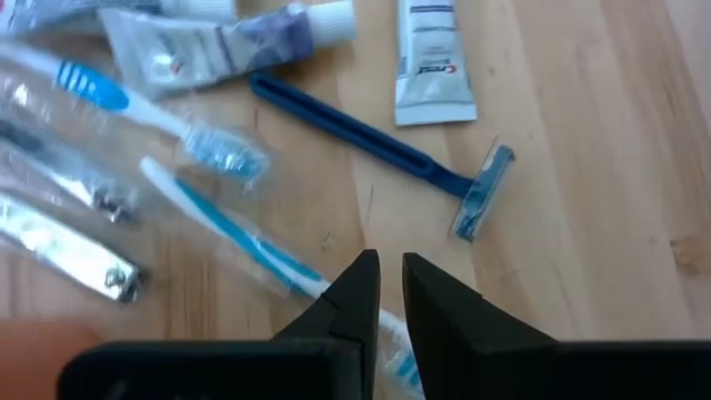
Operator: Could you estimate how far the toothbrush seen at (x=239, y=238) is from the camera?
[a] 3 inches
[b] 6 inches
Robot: b
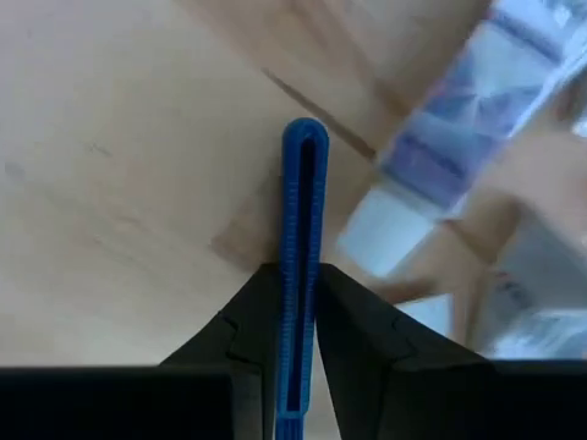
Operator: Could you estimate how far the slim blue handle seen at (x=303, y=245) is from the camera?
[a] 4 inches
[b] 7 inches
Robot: a
